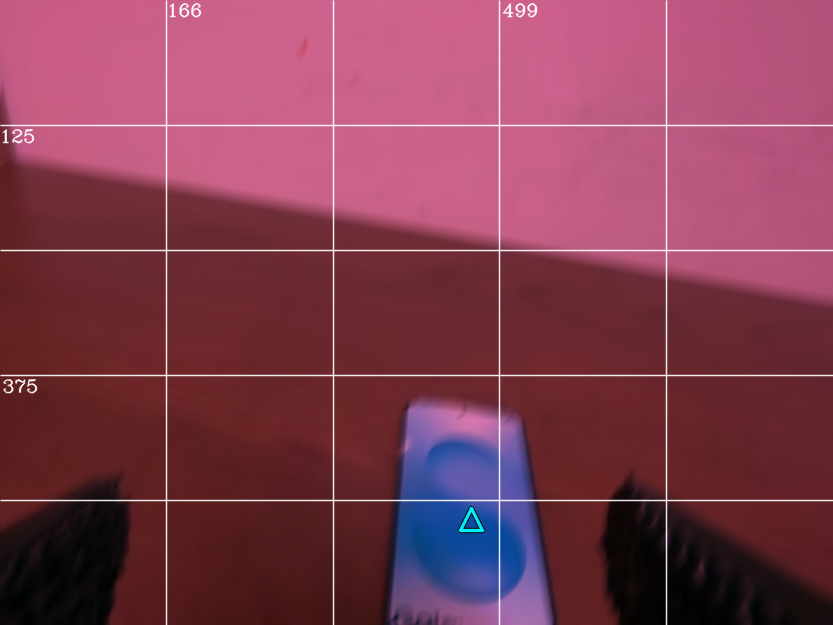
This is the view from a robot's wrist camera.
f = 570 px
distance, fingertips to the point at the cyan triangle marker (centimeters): 21.2
